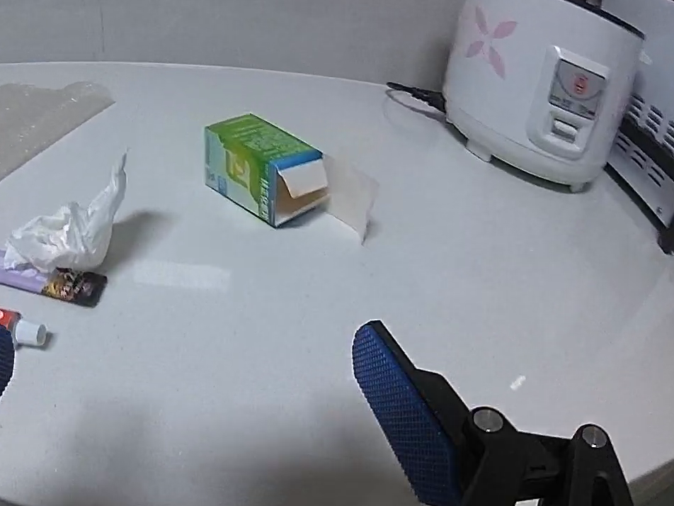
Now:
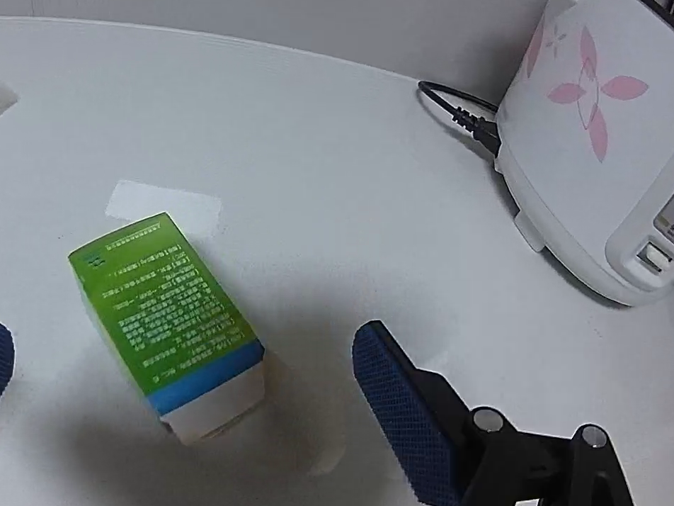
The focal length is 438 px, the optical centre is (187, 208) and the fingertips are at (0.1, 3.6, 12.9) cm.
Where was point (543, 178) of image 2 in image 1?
[476, 108]
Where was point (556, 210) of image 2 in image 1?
[488, 123]
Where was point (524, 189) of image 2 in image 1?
[467, 121]
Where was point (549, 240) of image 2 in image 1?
[492, 148]
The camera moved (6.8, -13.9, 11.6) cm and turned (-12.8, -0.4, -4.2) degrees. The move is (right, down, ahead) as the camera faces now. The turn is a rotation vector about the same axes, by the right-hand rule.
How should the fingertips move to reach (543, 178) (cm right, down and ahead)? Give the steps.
In image 1: (476, 108)
Lens distortion: too large to triangulate
Estimated depth ≈ 22.0 cm
Right of the camera ≈ 23.8 cm
Down from the camera ≈ -2.0 cm
Offset = (right, down, depth) - fingertips = (23.8, -2.0, 22.0) - (0.1, 3.6, 12.9) = (23.7, -5.6, 9.1) cm
Between the fingers? no
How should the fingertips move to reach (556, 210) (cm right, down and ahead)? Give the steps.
In image 1: (488, 123)
Lens distortion: too large to triangulate
Estimated depth ≈ 21.1 cm
Right of the camera ≈ 24.2 cm
Down from the camera ≈ 0.1 cm
Offset = (right, down, depth) - fingertips = (24.2, 0.1, 21.1) - (0.1, 3.6, 12.9) = (24.1, -3.5, 8.2) cm
Between the fingers? no
